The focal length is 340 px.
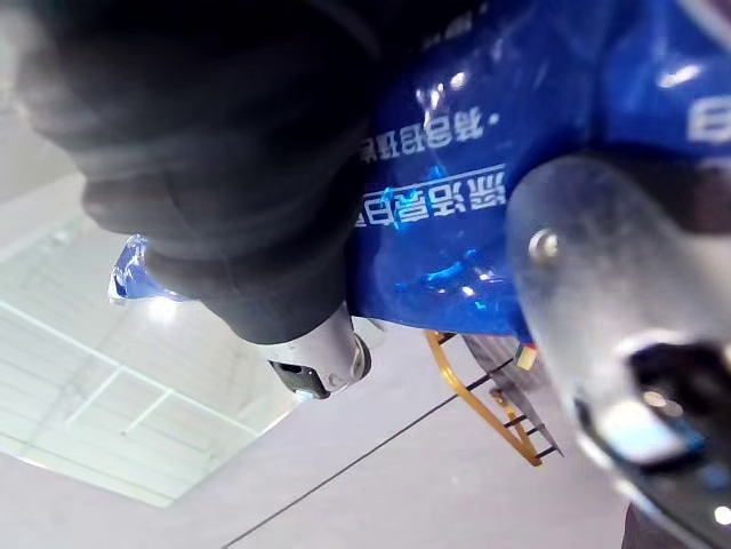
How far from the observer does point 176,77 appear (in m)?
0.043

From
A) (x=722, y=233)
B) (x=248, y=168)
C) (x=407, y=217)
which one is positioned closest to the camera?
(x=722, y=233)

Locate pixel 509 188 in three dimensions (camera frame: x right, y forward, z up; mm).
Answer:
(28, 63, 18)

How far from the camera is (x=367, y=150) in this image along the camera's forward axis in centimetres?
7.1

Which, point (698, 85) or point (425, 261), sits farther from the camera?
point (425, 261)

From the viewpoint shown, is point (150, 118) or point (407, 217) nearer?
point (150, 118)

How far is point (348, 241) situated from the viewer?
8.7 centimetres

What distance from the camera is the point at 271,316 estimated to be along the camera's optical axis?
0.280 ft

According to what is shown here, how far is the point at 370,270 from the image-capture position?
3.57 inches

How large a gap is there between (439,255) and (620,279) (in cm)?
4.1

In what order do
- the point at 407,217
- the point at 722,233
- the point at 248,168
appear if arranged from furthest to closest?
the point at 407,217
the point at 248,168
the point at 722,233

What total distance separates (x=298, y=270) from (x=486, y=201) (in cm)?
4.1

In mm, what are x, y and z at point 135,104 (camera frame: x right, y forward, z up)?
(-30, 46, 25)

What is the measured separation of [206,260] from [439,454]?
81.1cm

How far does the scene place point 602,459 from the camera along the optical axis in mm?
49

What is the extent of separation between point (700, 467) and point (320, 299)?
7.3 centimetres

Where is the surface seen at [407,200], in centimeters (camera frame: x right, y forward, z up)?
(1.1, 7.5, 1.9)

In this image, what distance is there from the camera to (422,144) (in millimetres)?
65

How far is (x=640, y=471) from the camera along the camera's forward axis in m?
0.045

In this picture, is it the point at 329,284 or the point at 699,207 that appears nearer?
the point at 699,207

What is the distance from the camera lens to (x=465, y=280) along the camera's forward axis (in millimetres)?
79
